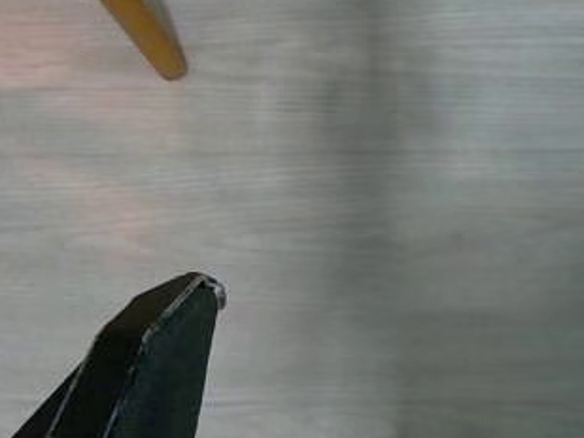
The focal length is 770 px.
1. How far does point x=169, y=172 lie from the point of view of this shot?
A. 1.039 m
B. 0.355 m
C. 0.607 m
C
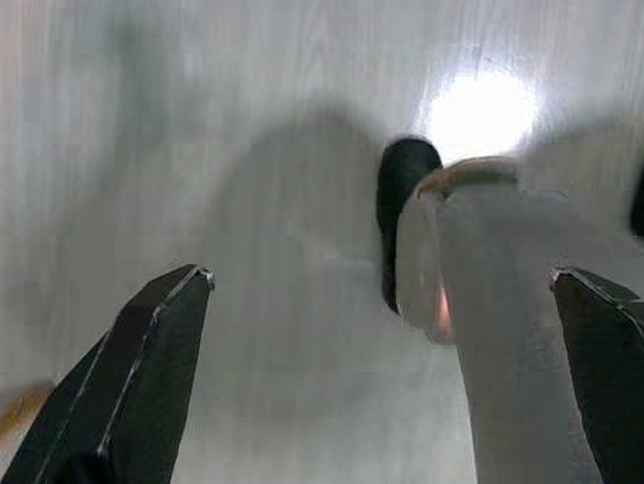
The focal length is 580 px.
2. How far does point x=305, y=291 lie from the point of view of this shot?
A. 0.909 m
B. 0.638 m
B
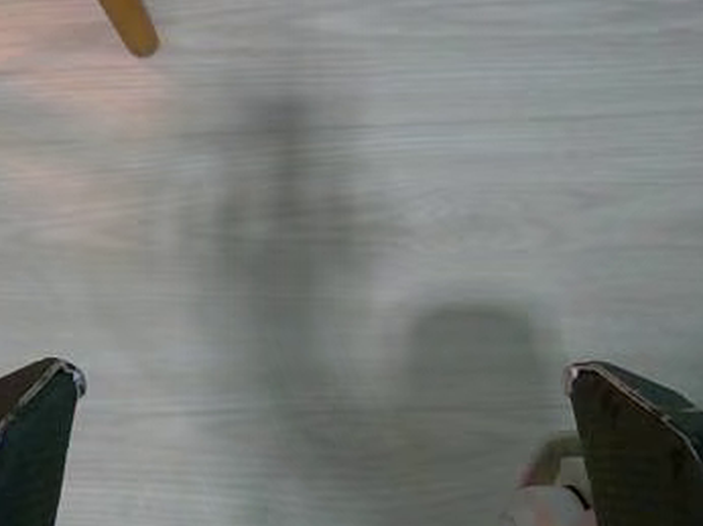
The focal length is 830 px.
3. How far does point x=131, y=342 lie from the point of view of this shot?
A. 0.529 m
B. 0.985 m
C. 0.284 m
A
